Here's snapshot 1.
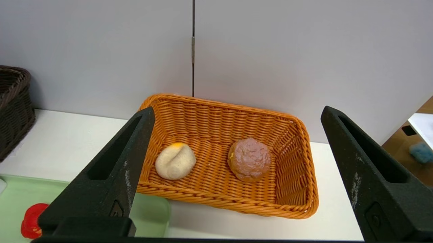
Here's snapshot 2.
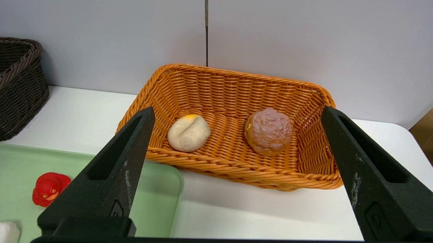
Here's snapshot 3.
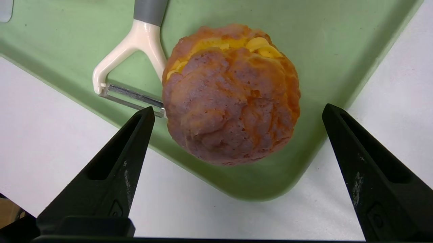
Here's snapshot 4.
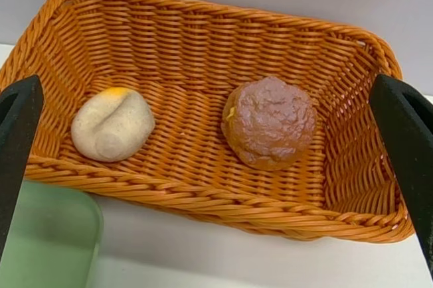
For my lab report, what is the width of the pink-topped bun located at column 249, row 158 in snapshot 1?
7.2 cm.
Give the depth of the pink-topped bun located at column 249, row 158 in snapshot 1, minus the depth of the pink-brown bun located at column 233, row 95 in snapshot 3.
26.3 cm.
